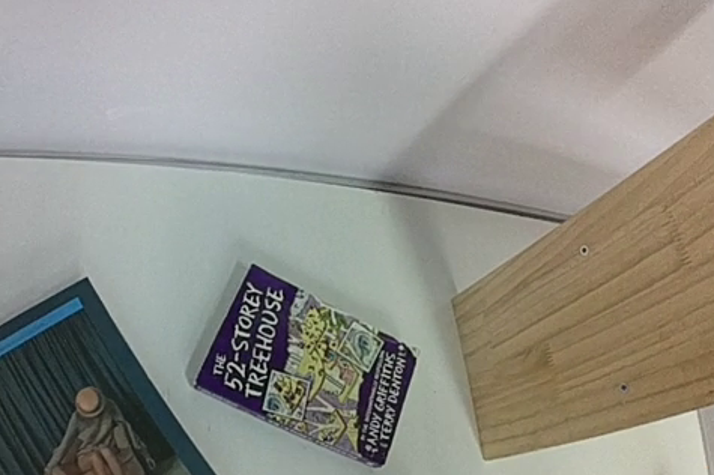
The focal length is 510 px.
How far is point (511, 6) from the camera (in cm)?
39.9
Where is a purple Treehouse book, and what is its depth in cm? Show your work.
Location: (290, 358)
Edges: (221, 324), (401, 411)
Apparent size = sqrt((401 - 221)**2 + (411 - 324)**2) = 200 px
True size ~ 19.7 cm
Distance = focal length * true size / apparent size = 510 * 19.7 / 200 = 50.2 cm
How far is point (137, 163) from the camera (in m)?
0.52
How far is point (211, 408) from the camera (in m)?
0.46
